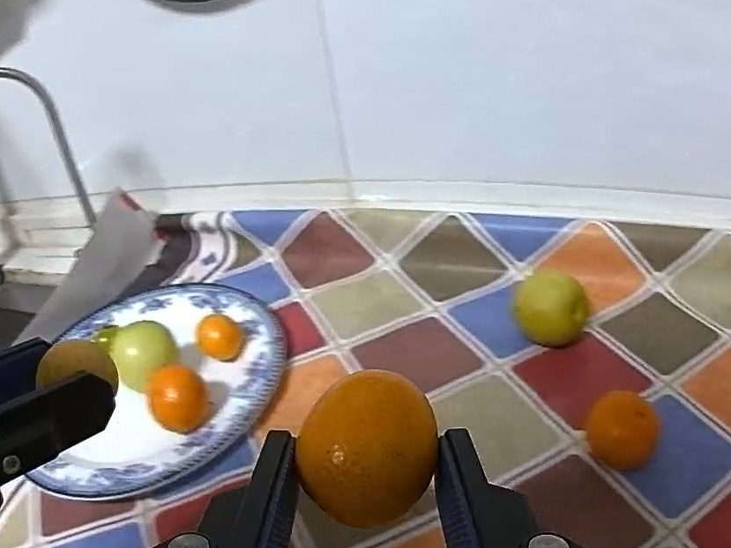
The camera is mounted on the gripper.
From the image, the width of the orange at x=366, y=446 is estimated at 1.3in.
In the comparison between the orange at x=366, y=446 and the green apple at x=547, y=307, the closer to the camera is the orange.
